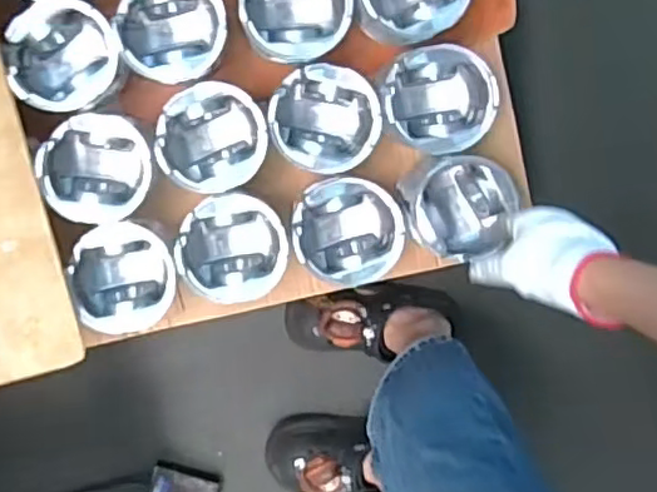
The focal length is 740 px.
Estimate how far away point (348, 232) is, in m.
0.74
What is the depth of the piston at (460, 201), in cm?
80.0
